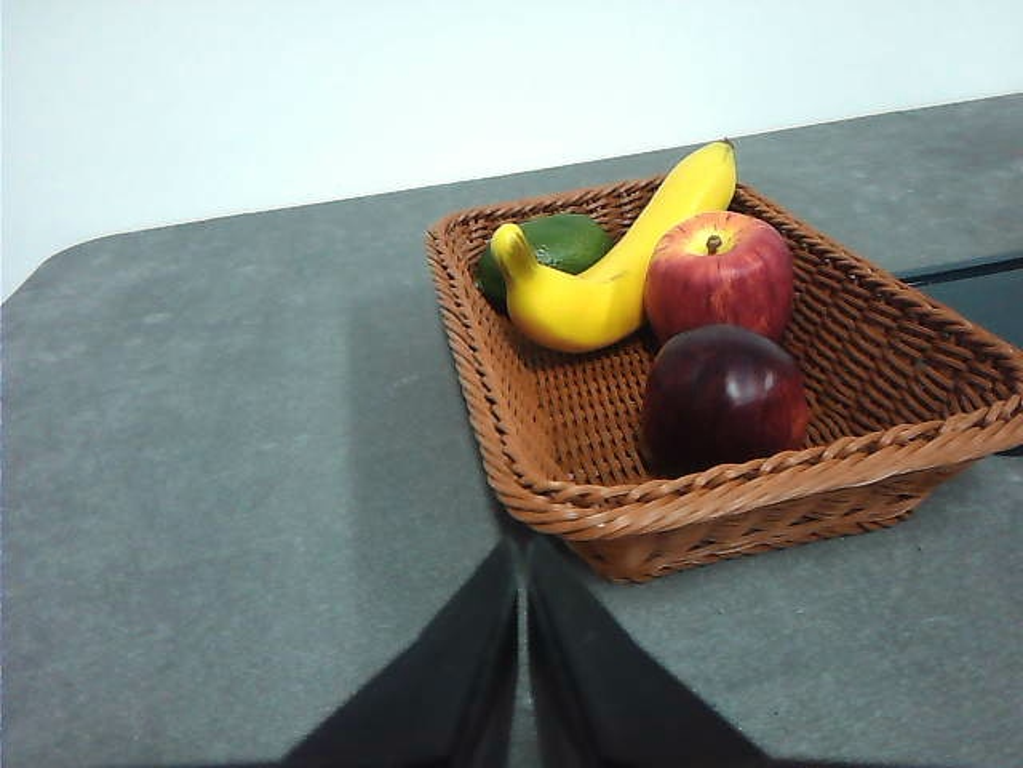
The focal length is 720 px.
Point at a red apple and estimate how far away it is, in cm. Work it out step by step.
Pixel: (718, 272)
Endpoints: (648, 276), (793, 276)
Apparent size = 793 - 648 = 145 px
True size ~ 6.6 cm
Distance = focal length * true size / apparent size = 720 * 6.6 / 145 = 32.8 cm
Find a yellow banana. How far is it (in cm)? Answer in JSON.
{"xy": [616, 263], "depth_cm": 38.6}
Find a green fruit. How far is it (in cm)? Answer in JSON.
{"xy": [553, 242], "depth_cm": 40.8}
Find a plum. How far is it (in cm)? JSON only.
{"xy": [724, 399], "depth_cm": 26.1}
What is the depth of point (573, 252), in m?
0.406
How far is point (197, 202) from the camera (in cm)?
68.2
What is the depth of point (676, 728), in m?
0.071
